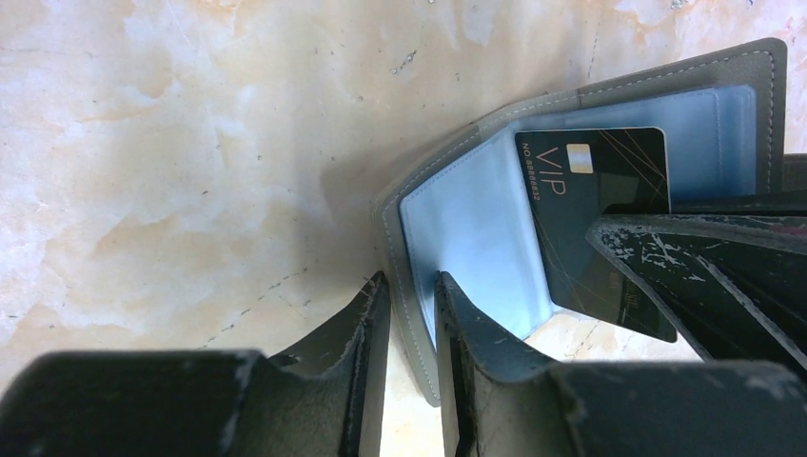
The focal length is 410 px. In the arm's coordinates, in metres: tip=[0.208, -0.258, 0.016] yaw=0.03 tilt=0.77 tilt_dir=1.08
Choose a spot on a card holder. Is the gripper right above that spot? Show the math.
Card holder: pixel (749, 64)
Where the gripper would land: (410, 281)
Offset right in the image: about 0.090 m
Offset up in the image: about 0.074 m
Image right, in the arm's axes = (cos(yaw), sin(yaw)) = (cos(0.03), sin(0.03)) = (1.000, 0.030)
Image up, in the arm's axes = (-sin(yaw), cos(yaw)) = (-0.030, 1.000)
Move = offset right * image right + offset up * image up = 0.090 * (1.000, 0.030) + 0.074 * (-0.030, 1.000) = (0.088, 0.077) m
Goal = tip + move = (0.208, -0.258) + (0.088, 0.077) = (0.296, -0.181) m
Length of the move = sqrt(0.088^2 + 0.077^2) = 0.117 m
Lined up (within 0.02 m)? 0.117 >= 0.02, so no
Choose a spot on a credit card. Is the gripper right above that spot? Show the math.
Credit card: pixel (595, 170)
Where the gripper would land: (410, 281)
Offset right in the image: about 0.059 m
Offset up in the image: about 0.040 m
Image right, in the arm's axes = (cos(yaw), sin(yaw)) = (cos(0.03), sin(0.03)) = (1.000, 0.030)
Image up, in the arm's axes = (-sin(yaw), cos(yaw)) = (-0.030, 1.000)
Move = offset right * image right + offset up * image up = 0.059 * (1.000, 0.030) + 0.040 * (-0.030, 1.000) = (0.058, 0.042) m
Goal = tip + move = (0.208, -0.258) + (0.058, 0.042) = (0.266, -0.216) m
Length of the move = sqrt(0.058^2 + 0.042^2) = 0.072 m
Lined up (within 0.02 m)? 0.072 >= 0.02, so no
